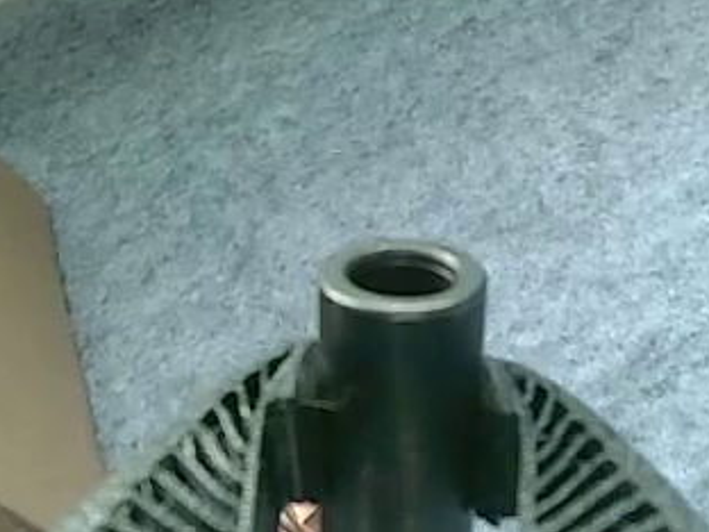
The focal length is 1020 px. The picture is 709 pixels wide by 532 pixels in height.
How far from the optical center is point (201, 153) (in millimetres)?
324

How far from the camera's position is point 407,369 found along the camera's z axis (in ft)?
0.35

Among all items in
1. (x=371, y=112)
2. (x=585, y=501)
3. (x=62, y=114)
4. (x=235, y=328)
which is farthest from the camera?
(x=62, y=114)

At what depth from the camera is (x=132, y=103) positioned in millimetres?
357

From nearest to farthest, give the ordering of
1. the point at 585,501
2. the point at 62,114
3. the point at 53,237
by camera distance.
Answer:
the point at 585,501 < the point at 53,237 < the point at 62,114

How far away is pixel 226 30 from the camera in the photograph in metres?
0.36

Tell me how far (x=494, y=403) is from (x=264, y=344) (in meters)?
0.15

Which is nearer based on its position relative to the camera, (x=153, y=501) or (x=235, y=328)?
(x=153, y=501)

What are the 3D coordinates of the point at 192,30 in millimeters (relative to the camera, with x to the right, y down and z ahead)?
(-59, -85, 371)

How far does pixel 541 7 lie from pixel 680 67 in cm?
5.4

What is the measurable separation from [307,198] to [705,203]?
0.366 ft

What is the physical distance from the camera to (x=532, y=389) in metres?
0.12

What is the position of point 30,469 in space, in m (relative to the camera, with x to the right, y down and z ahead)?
(-0.067, 0.042, 0.227)

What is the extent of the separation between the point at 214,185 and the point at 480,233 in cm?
9.4

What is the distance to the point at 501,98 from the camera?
28.1 cm

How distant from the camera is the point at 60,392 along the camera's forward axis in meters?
0.27

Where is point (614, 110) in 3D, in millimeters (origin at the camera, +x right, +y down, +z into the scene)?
(68, -41, 261)

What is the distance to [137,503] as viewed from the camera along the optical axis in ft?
0.32

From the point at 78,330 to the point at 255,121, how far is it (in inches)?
3.20

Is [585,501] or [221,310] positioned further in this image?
[221,310]

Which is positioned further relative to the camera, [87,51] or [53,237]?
[87,51]

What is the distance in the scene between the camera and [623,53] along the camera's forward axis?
27.2 centimetres

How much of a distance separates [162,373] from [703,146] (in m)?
0.15
